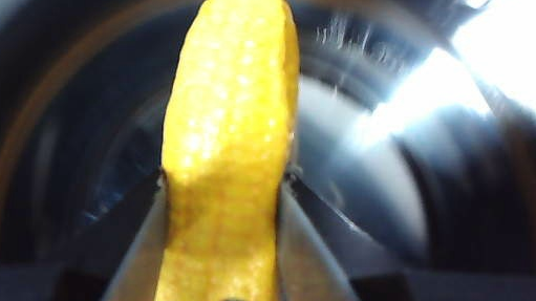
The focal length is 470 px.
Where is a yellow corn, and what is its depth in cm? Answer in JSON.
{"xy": [232, 106], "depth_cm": 11.3}
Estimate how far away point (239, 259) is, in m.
0.11
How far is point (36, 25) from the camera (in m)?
0.16
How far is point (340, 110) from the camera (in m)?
0.19
